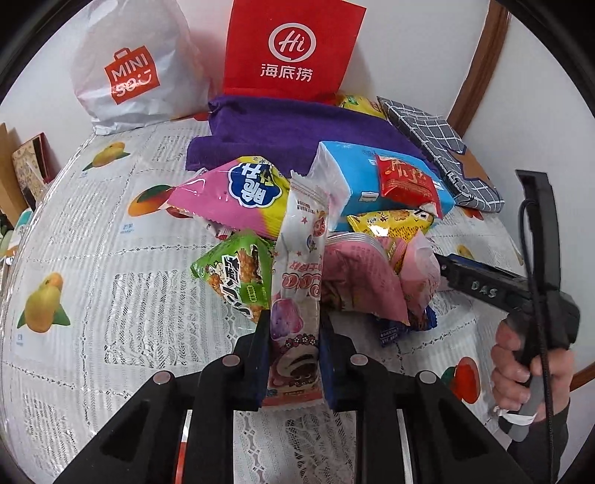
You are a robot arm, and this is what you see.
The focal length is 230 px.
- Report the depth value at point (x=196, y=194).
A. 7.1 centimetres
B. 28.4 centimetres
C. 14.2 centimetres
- C
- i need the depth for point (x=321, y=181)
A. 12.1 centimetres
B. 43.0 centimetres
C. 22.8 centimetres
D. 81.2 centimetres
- C
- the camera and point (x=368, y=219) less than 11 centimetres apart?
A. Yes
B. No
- B
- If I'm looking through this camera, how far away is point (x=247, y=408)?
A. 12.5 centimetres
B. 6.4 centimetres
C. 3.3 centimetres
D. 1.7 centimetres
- B
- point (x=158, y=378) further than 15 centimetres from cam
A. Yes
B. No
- B
